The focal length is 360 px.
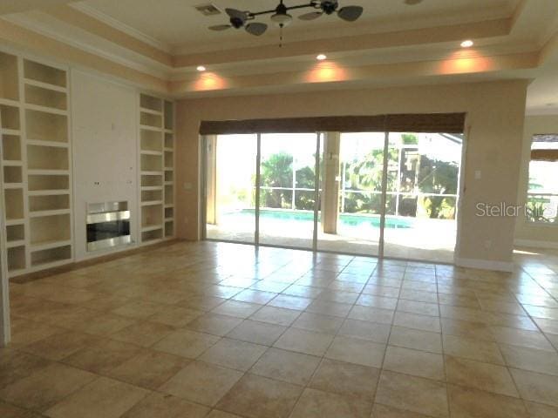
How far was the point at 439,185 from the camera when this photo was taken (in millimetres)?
6031

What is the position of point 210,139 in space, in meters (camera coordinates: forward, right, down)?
(7.45, -1.41, -1.43)

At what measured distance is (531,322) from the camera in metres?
3.51

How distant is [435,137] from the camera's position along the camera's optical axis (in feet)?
19.4

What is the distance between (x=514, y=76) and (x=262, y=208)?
4.56 meters

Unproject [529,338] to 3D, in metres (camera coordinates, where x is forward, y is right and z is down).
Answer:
(3.15, 2.19, 1.13)

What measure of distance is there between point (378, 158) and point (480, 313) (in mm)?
3203

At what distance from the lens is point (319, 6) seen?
12.0ft

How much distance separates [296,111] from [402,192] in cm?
230

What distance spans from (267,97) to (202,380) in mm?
5169

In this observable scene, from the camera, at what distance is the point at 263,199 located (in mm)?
7129

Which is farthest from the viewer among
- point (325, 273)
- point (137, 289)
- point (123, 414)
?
point (325, 273)

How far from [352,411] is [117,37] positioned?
17.4ft

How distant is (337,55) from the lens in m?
5.17

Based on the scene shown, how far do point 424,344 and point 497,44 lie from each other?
396cm

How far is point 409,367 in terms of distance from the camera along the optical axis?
261cm

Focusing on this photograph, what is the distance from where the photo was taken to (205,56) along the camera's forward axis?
572 centimetres

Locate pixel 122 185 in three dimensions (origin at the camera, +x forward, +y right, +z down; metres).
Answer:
(6.04, -2.62, -0.39)

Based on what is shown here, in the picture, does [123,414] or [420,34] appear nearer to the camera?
[123,414]

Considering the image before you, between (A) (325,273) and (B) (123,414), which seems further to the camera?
(A) (325,273)

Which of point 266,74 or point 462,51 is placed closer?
point 462,51

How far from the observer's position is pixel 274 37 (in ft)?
17.2

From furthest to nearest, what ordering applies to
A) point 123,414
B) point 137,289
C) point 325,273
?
point 325,273 > point 137,289 > point 123,414
